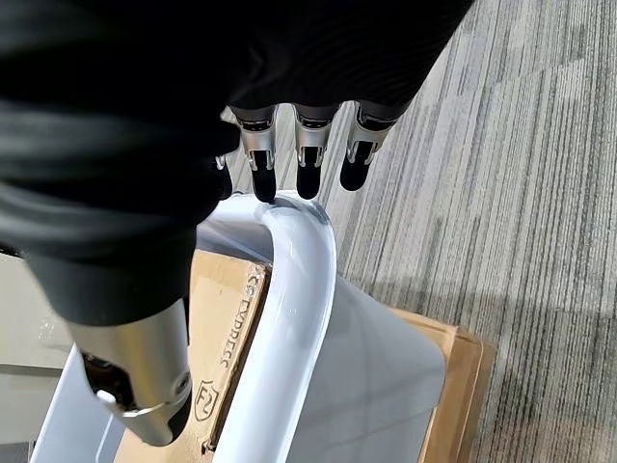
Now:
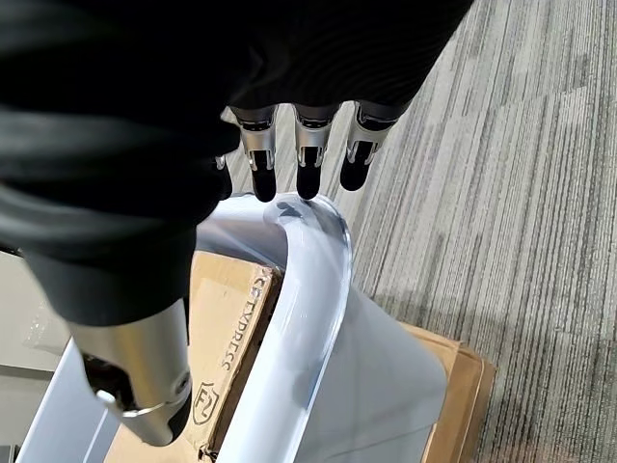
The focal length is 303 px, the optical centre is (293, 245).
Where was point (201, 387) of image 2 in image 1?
[202, 385]
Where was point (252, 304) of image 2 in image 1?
[247, 302]
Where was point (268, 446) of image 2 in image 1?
[260, 446]
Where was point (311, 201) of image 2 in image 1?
moved
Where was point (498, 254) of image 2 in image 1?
[497, 235]
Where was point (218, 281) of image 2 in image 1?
[213, 279]
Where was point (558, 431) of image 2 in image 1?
[559, 410]
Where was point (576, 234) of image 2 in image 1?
[574, 213]
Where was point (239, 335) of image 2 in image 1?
[235, 333]
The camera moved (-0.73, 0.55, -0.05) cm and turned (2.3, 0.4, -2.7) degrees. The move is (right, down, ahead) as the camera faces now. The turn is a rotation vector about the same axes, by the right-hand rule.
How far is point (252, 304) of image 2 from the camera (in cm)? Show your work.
Match in image 1: (247, 302)
Lens distortion: small
Corrected for the turn = (247, 302) rotated by (-2.3, -0.4, 2.7) degrees = (241, 312)
Parallax in x = 241 − 252 = -11 px
Pixels from centre = 241 − 293 = -52 px
Depth = (focal length × move right − pixels from centre × move ahead) / parallax = (303 × (-0.73) − (-52) × (-0.05)) / (-11) = (-221.19 − 2.6) / (-11) = -223.79 / (-11) = 20.3 cm
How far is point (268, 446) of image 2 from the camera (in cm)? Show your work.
Match in image 1: (260, 446)
Lens distortion: small
Corrected for the turn = (260, 446) rotated by (-2.3, -0.4, 2.7) degrees = (247, 462)
Parallax in x = 247 − 268 = -21 px
Pixels from centre = 247 − 293 = -46 px
Depth = (focal length × move right − pixels from centre × move ahead) / parallax = (303 × (-0.73) − (-46) × (-0.05)) / (-21) = (-221.19 − 2.3) / (-21) = -223.49 / (-21) = 10.6 cm
